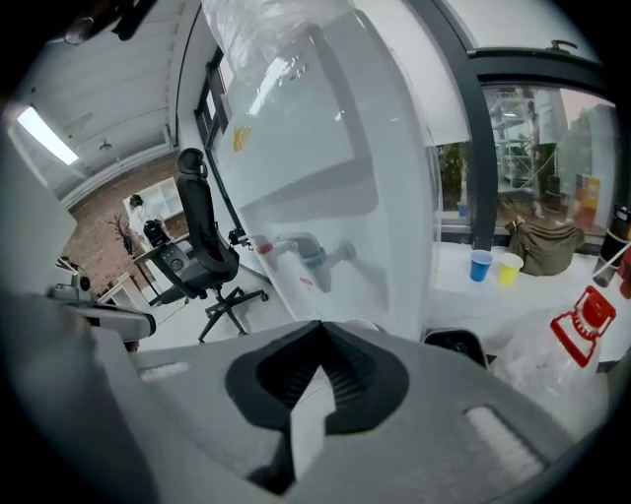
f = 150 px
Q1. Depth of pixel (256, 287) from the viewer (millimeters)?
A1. 1434 mm

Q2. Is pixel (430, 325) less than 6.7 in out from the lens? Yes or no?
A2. no

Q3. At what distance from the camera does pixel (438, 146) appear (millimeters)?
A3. 413 mm

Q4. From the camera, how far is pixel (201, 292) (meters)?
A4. 0.793 m

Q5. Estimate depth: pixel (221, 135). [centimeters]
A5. 131.8 cm

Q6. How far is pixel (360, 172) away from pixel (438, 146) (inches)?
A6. 25.3 in

